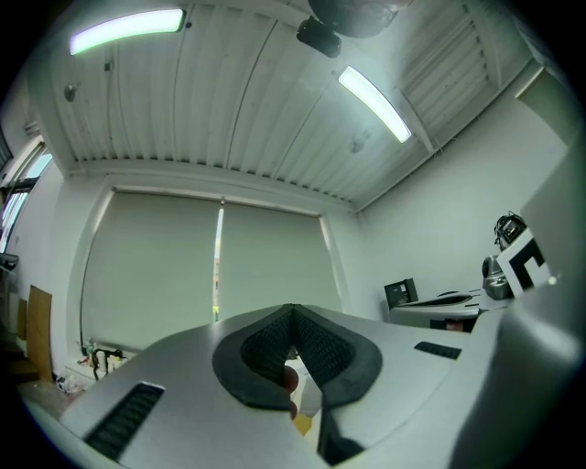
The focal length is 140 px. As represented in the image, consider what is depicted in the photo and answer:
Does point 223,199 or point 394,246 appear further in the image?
point 394,246

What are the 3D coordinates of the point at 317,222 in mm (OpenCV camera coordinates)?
(449, -257, 2433)

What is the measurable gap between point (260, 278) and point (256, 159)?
1.493 meters

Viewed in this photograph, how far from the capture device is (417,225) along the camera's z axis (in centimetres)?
181.9

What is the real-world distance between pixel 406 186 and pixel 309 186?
1.771m

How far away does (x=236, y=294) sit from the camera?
1352mm

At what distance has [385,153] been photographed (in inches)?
66.48

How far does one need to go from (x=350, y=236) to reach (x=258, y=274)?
5.650 feet

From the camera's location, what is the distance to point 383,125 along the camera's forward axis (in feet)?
4.253

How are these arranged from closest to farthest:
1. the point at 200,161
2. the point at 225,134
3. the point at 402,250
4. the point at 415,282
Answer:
1. the point at 225,134
2. the point at 200,161
3. the point at 415,282
4. the point at 402,250

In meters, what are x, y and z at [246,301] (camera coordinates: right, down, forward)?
(-0.483, 0.698, 1.362)

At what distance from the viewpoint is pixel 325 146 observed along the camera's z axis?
1.578 meters

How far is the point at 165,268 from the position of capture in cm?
110.2

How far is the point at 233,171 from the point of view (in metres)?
1.723

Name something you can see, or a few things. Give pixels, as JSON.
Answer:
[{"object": "yellow cushion", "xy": [301, 425]}]

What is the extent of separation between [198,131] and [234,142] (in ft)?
1.442

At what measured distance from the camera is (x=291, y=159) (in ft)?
5.680

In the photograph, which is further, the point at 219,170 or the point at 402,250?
the point at 402,250
